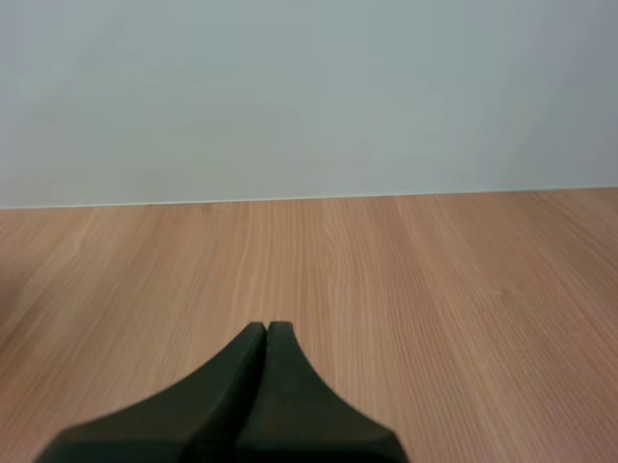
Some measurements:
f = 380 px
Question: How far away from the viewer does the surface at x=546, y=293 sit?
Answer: ~29.8cm

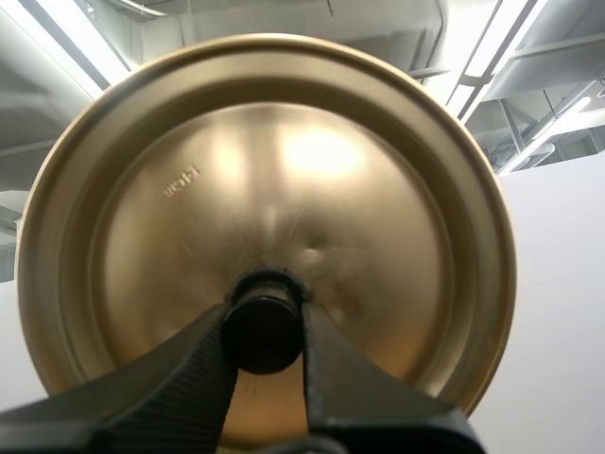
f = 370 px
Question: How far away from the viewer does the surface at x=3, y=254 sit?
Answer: ~286.2cm

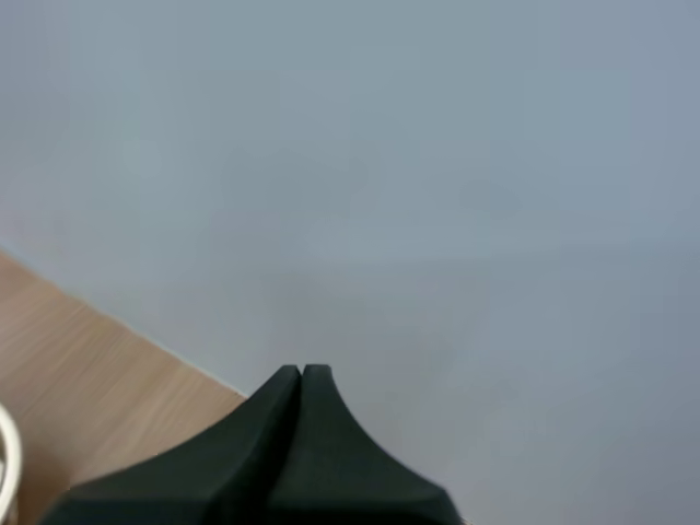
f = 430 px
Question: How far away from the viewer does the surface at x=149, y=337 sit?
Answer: ~43.9cm

